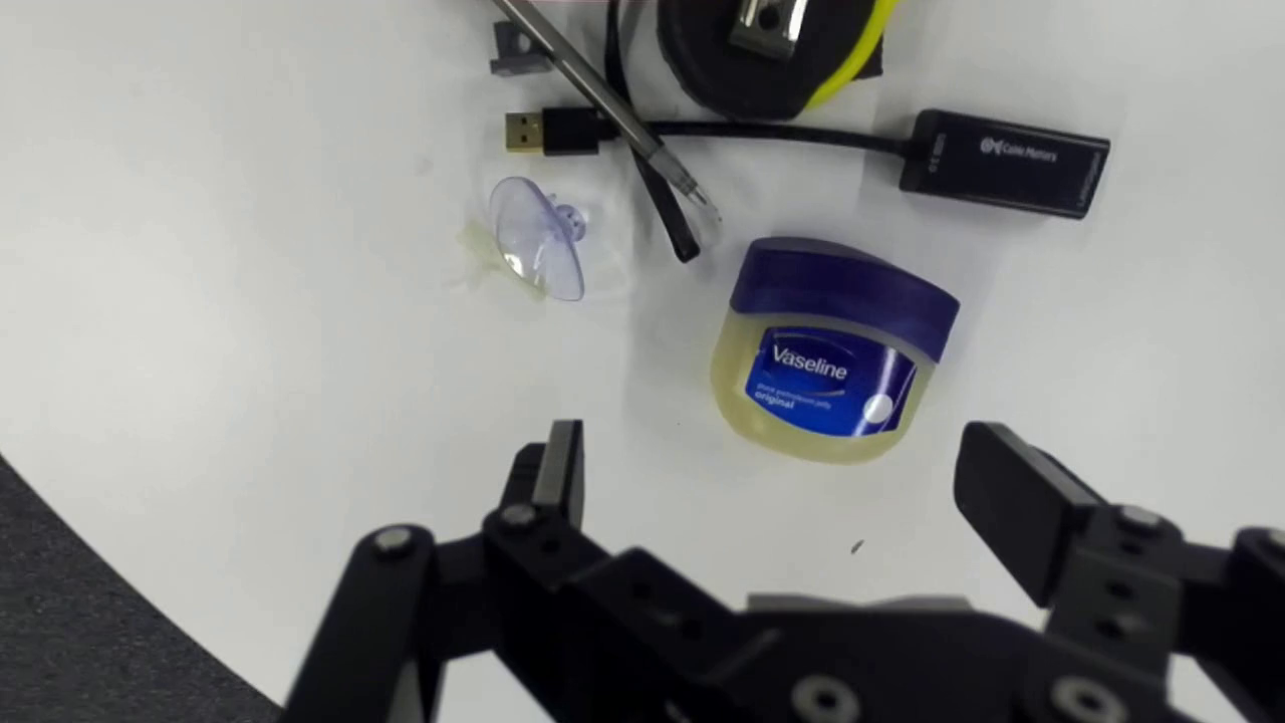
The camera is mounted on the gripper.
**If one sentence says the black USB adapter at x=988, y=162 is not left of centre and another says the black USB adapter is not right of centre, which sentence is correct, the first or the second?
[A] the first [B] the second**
[A] the first

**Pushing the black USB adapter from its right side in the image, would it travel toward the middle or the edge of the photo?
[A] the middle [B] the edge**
[A] the middle

